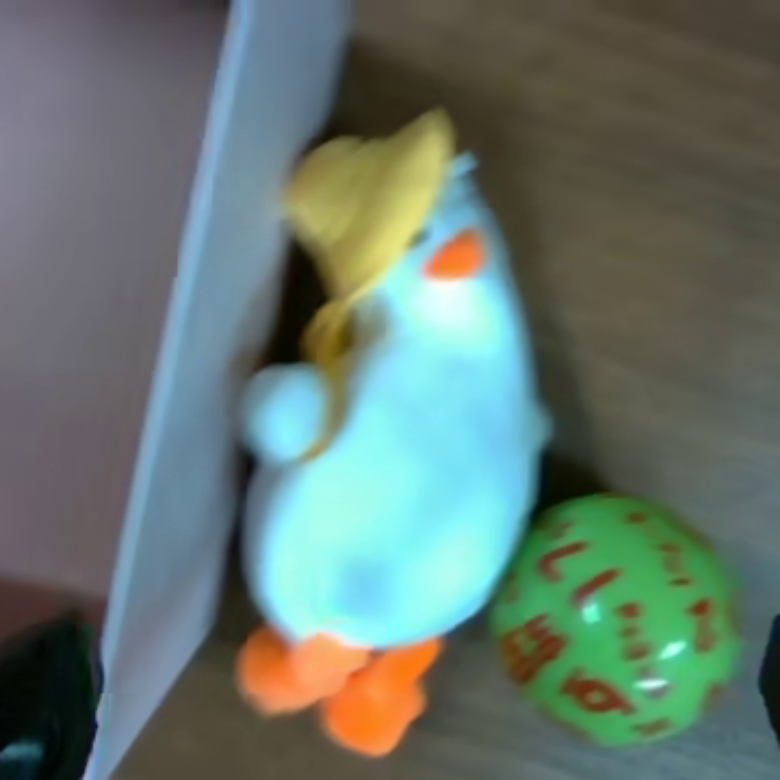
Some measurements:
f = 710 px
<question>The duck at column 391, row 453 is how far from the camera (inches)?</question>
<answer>6.5 inches.</answer>
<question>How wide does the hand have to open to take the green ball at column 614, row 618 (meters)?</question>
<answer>0.058 meters.</answer>
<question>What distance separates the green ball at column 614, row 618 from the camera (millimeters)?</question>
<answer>164 millimeters.</answer>
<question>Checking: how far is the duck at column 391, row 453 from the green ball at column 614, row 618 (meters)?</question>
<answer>0.065 meters.</answer>
